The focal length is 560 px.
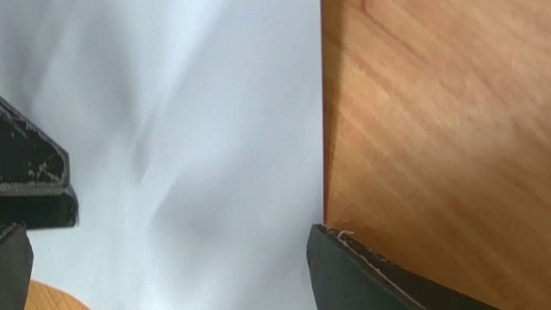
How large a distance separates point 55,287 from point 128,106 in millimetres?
104

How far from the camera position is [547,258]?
0.124 metres

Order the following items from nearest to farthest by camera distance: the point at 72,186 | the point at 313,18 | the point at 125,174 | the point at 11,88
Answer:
the point at 313,18, the point at 125,174, the point at 72,186, the point at 11,88

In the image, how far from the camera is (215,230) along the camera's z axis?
0.180m

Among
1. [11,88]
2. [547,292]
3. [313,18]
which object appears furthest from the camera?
[11,88]

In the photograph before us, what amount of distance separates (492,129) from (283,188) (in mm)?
57

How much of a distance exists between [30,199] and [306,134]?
131 mm

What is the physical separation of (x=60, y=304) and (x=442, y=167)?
7.45 inches

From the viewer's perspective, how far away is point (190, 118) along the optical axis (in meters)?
0.181

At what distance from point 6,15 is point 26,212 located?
98 mm

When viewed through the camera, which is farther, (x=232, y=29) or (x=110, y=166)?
(x=110, y=166)

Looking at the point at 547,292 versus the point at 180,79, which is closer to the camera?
the point at 547,292

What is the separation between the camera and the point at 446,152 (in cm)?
13.4

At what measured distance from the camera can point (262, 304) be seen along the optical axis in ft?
0.562

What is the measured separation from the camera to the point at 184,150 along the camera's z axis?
0.185 meters

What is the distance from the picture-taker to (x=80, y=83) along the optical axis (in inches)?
8.54

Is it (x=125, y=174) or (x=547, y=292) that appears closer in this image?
(x=547, y=292)

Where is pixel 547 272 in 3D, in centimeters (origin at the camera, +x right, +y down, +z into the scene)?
(5.5, 2.4, 12.5)

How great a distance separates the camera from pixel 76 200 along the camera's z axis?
0.228 metres

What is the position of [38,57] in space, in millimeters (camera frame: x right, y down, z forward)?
(-105, -44, 234)

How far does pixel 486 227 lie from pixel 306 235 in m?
0.047

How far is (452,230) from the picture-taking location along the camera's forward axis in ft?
0.444

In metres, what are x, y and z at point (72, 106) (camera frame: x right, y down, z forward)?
(-0.084, -0.020, 0.221)
